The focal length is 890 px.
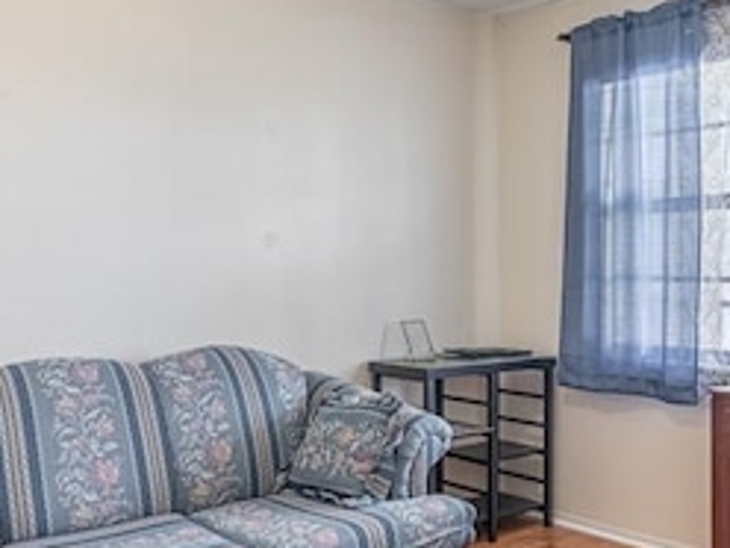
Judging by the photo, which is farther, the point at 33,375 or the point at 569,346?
the point at 569,346

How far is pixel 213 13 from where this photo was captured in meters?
3.77

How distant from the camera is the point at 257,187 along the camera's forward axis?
3911 mm

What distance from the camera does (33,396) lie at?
3.00 meters

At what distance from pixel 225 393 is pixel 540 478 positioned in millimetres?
1984

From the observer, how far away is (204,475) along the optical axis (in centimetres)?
317

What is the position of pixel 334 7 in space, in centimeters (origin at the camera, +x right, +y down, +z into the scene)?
(-15, -126, 420)

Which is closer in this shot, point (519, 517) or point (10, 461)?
point (10, 461)

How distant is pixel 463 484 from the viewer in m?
4.63

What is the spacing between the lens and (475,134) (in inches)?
190

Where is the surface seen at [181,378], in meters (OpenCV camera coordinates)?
(-0.68, 0.39, 3.31)

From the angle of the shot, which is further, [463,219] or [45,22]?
[463,219]

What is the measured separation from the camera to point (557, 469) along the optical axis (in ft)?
14.9

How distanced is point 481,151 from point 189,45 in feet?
5.92

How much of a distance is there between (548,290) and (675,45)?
1.35 metres

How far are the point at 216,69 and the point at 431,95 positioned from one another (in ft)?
4.21

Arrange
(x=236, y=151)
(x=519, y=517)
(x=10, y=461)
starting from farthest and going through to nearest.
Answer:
(x=519, y=517) > (x=236, y=151) > (x=10, y=461)

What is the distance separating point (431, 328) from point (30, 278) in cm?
208

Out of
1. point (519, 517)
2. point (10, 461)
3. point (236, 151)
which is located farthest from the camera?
point (519, 517)

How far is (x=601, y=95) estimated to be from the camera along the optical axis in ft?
13.8

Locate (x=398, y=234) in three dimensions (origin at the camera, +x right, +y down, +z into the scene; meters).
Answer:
(0.17, -0.20, 4.47)

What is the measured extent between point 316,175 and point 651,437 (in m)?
1.95

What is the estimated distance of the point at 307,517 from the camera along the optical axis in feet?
9.51
